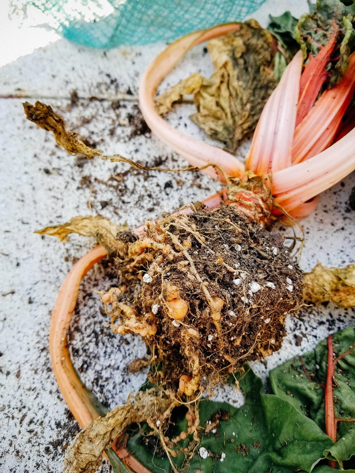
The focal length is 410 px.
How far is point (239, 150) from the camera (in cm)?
29.1
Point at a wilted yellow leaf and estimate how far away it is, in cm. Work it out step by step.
Location: (230, 85)
Endpoints: (203, 129), (264, 29)
Span in the image = √((264 - 203)² + (129 - 29)²) = 117 px
Physical span ≈ 8.3 cm
Distance from the camera = focal length × physical span / span in the image = 410 × 8.3 / 117 = 29.1 cm
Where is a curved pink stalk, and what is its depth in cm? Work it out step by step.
Location: (164, 128)
Endpoints: (169, 46), (213, 178)
Span in the image = √((213 - 169)² + (178 - 46)²) = 139 px
Physical span ≈ 9.4 cm
Distance from the camera = focal length × physical span / span in the image = 410 × 9.4 / 139 = 27.7 cm
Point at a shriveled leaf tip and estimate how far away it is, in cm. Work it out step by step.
Location: (57, 129)
Endpoints: (25, 102), (93, 156)
Span in the image = √((93 - 25)² + (156 - 102)²) = 87 px
Physical span ≈ 4.8 cm
Distance from the camera = focal length × physical span / span in the image = 410 × 4.8 / 87 = 22.6 cm
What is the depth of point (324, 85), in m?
0.246
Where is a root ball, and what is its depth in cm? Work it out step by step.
Location: (206, 293)
Endpoints: (112, 325), (297, 265)
Span in the image = √((297 - 112)² + (325 - 265)²) = 194 px
Physical span ≈ 9.9 cm
Distance from the camera = focal length × physical span / span in the image = 410 × 9.9 / 194 = 20.9 cm
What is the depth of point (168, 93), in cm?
29.9
